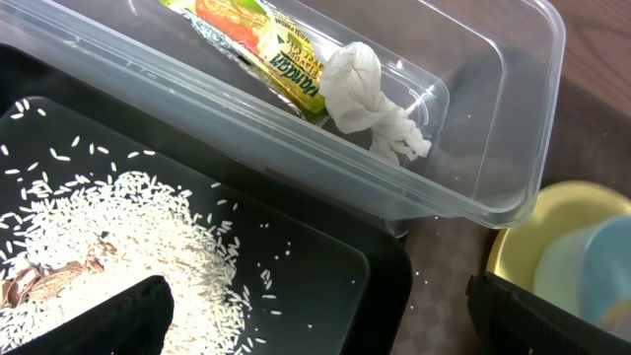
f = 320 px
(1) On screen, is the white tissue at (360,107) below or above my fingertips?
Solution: In the picture, the white tissue at (360,107) is above the fingertips.
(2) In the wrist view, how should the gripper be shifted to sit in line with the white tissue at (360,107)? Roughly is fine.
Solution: Right 1 inch, up 1 inch.
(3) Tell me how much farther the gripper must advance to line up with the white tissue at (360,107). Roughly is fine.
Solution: Approx. 5 inches.
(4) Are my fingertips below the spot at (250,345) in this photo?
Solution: No.
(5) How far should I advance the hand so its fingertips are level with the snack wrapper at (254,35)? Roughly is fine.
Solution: Approx. 7 inches.
